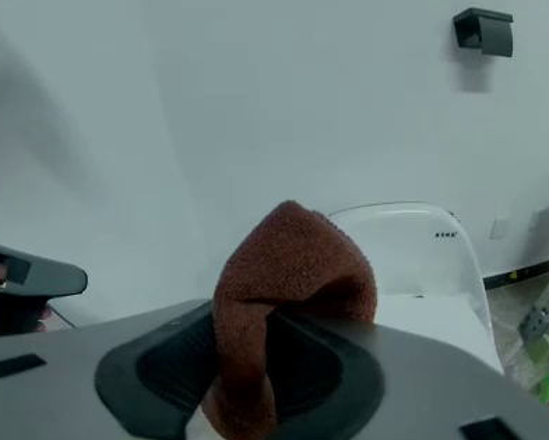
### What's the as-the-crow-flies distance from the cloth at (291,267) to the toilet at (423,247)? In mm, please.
476 mm.

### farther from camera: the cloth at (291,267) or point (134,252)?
Point (134,252).

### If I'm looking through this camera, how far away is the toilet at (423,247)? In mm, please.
425 mm.

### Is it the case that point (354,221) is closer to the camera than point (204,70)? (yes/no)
Yes.

